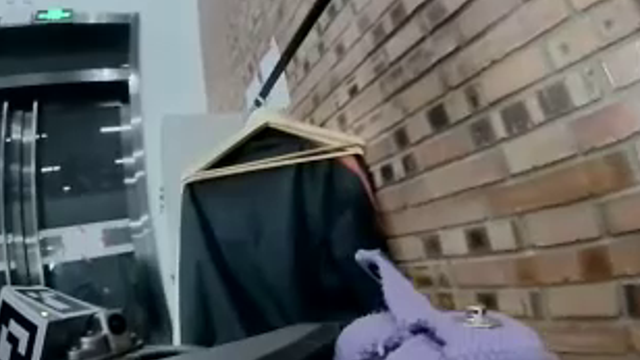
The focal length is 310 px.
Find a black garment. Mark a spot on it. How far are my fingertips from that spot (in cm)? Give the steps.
Where the fingertips would meet: at (327, 306), depth ≈ 10.7 cm
Black garment: at (264, 238), depth ≈ 68.8 cm
Forward = object depth - fingertip depth = 68.8 - 10.7 = 58.1 cm
Right of the fingertips ≈ -17.9 cm
Down from the fingertips ≈ 12.7 cm
Straight-line distance = sqrt(forward^2 + right^2 + down^2) = sqrt(58.1^2 + (-17.9)^2 + 12.7^2) = 62.1 cm
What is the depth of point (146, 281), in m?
1.94
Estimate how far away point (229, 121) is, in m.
1.57
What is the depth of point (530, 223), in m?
0.46
